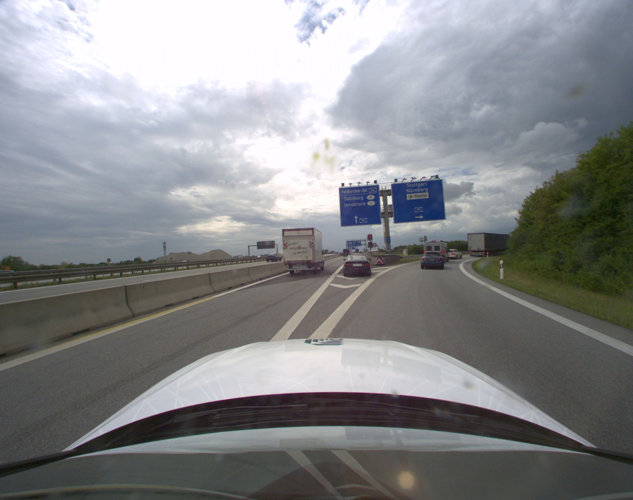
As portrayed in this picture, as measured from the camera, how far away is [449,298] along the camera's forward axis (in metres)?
7.28

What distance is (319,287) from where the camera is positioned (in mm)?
10339

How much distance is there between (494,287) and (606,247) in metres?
6.51

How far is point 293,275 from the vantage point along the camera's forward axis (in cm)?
1586

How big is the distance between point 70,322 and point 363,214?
1246 inches

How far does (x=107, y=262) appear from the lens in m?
45.6

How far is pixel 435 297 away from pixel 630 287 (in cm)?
660

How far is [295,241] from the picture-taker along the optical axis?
15.0 m

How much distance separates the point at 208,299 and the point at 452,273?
14617 millimetres

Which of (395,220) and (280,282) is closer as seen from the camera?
(280,282)

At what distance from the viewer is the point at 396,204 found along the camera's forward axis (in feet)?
109

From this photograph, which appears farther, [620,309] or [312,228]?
[312,228]

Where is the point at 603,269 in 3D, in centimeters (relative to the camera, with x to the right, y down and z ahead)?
(1156, 84, 969)

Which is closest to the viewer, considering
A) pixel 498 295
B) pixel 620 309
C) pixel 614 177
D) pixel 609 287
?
pixel 620 309

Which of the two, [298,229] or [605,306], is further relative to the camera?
[298,229]

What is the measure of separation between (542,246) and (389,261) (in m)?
12.2

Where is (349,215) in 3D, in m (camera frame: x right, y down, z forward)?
(4.08, -4.71, 33.99)

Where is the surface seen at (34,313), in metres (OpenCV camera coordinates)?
(-5.20, 1.16, 4.30)

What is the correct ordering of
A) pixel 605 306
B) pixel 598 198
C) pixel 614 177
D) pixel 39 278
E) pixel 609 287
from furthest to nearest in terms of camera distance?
pixel 39 278 > pixel 598 198 > pixel 614 177 > pixel 609 287 > pixel 605 306

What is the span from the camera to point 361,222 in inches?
1329

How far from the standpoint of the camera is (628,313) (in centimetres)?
477

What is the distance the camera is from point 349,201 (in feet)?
112

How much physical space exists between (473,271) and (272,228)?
1434 centimetres
